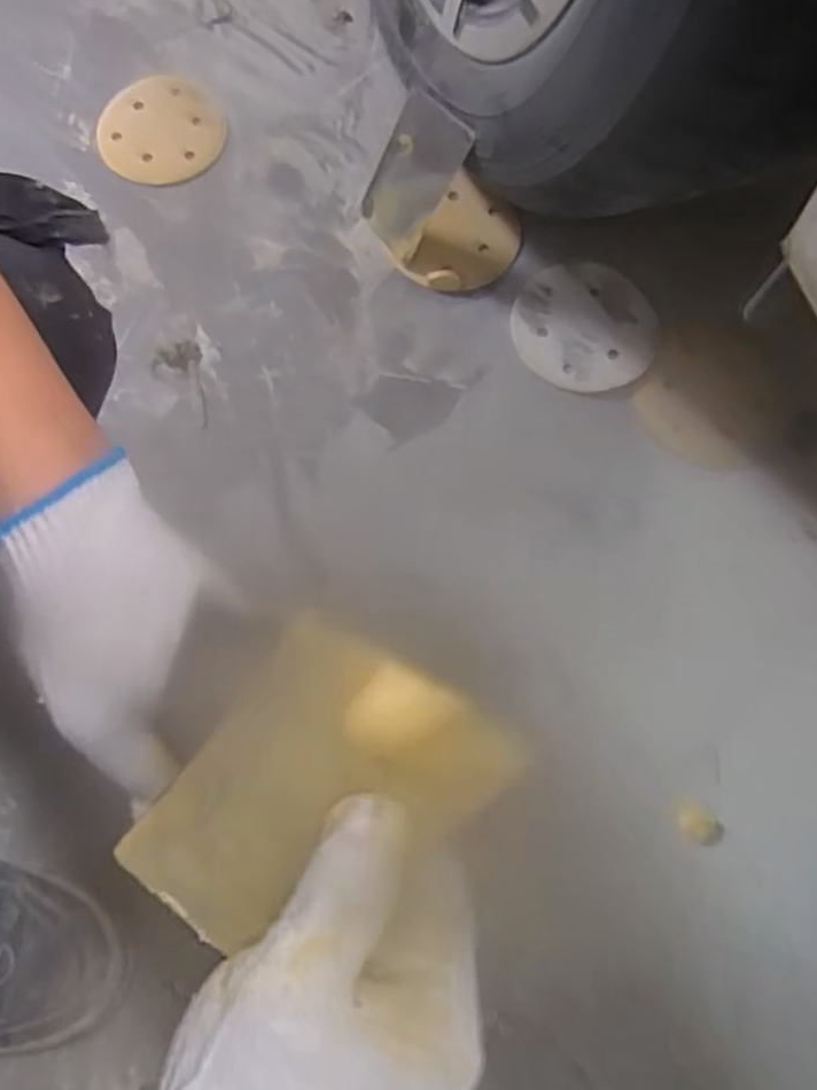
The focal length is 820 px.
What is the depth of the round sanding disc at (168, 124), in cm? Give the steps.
Edges: (94, 132), (227, 132)
True size: about 12.4 cm
Size in the image = 227 - 94 = 133 px
Distance = focal length * true size / size in the image = 820 * 12.4 / 133 = 76.5 cm
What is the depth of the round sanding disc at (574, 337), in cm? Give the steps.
Edges: (509, 329), (658, 329)
True size: about 12.5 cm
Size in the image = 658 - 509 = 149 px
Distance = focal length * true size / size in the image = 820 * 12.5 / 149 = 68.8 cm
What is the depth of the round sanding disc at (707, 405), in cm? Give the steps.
Edges: (633, 401), (781, 402)
True size: about 11.9 cm
Size in the image = sqrt((781 - 633)^2 + (402 - 401)^2) = 148 px
Distance = focal length * true size / size in the image = 820 * 11.9 / 148 = 65.9 cm
